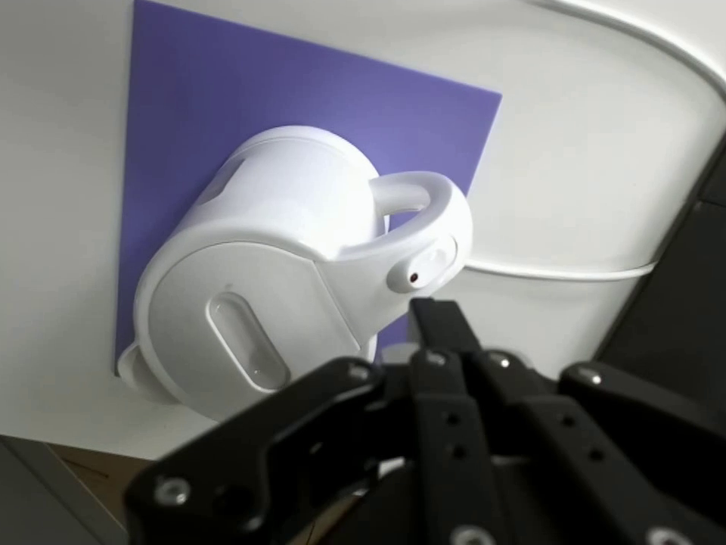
Query: How far is the handle at (452, 209) from where the picture was taken, in millimeters? Reply in plain English.
Result: Its depth is about 279 mm.
Query: Less than 900 mm from the camera: is that where the purple mat at (212, 76) is? (yes/no)
Result: Yes.
Query: Distance between the handle at (452, 209) and the switch at (435, 260) please
Answer in millimeters. Reply in plain English.
Result: Looks like 34 mm.
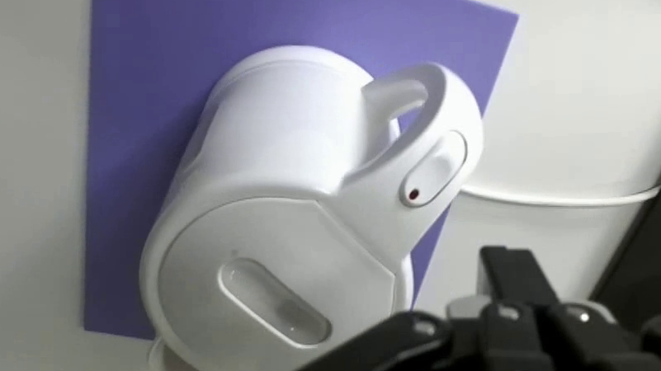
Query: How far is point (315, 73) from where the picture was taken, in millimeters? Reply in plain English.
Result: Its depth is about 362 mm.
Query: Less than 1000 mm from the camera: is that where the purple sheet at (133, 111) is? (yes/no)
Result: Yes.
Query: Distance between the oval switch at (435, 168) and the purple sheet at (133, 111) please
Answer in millimeters. Reply in plain English.
Result: Looks like 251 mm.
